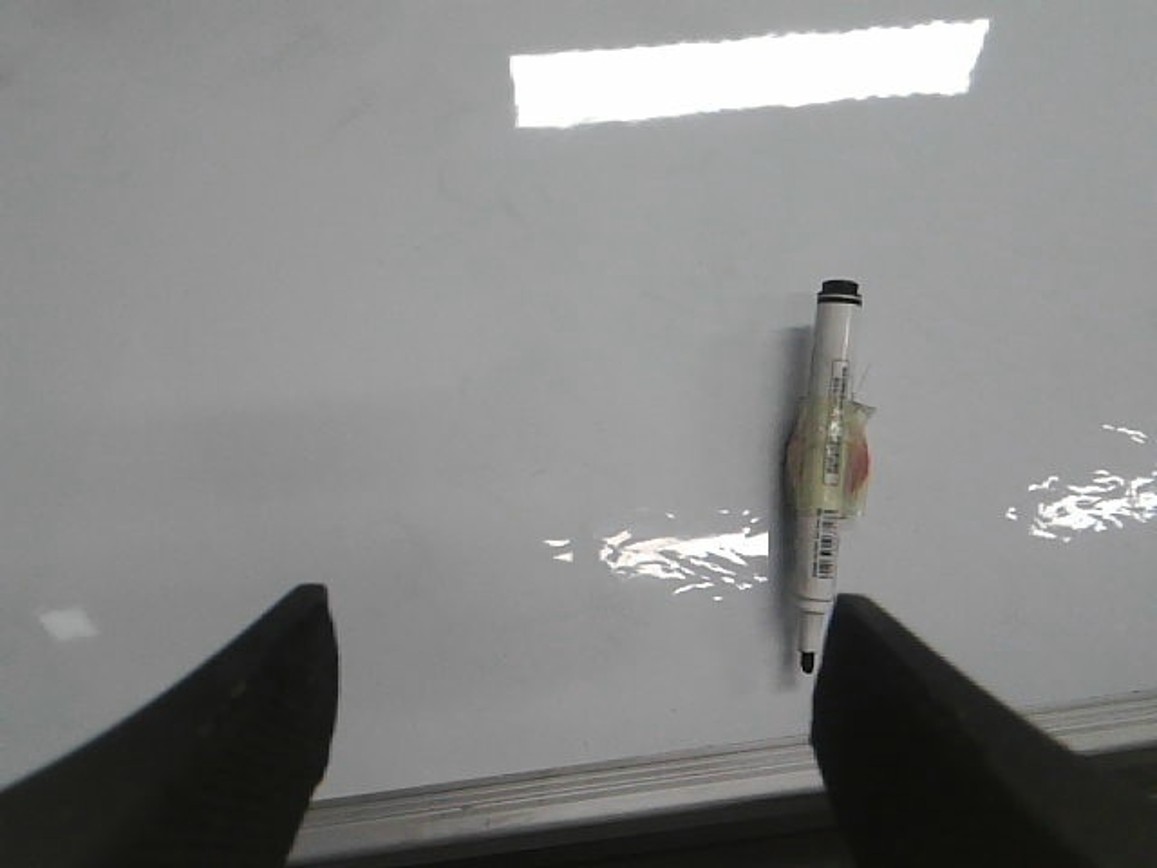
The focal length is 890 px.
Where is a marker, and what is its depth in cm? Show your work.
Location: (828, 447)
Endpoints: (823, 628), (833, 281)
Span in the image = sqrt((833 - 823)^2 + (628 - 281)^2) = 347 px
Physical span ≈ 12.1 cm
Distance = focal length * physical span / span in the image = 890 * 12.1 / 347 = 31.0 cm
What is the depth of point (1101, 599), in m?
0.341
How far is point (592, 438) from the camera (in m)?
0.329
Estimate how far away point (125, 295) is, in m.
0.318
